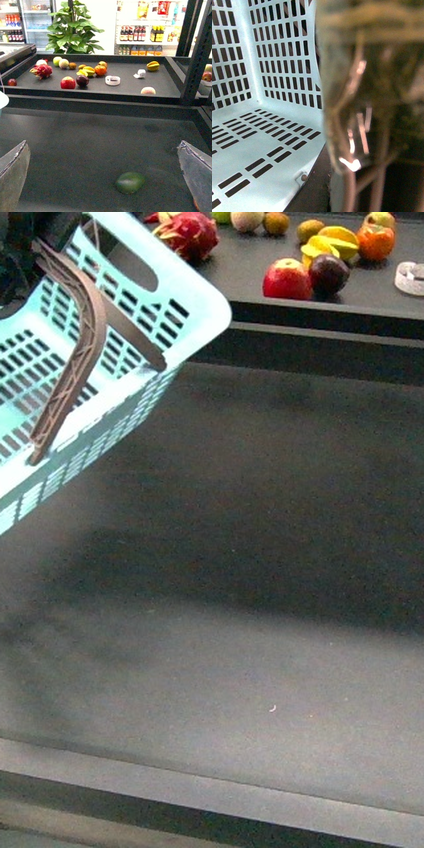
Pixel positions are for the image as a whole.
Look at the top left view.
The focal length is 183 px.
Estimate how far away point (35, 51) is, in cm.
166.1
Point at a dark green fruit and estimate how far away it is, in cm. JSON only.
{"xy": [130, 182], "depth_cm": 53.0}
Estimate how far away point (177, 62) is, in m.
1.402
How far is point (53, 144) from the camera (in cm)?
73.7
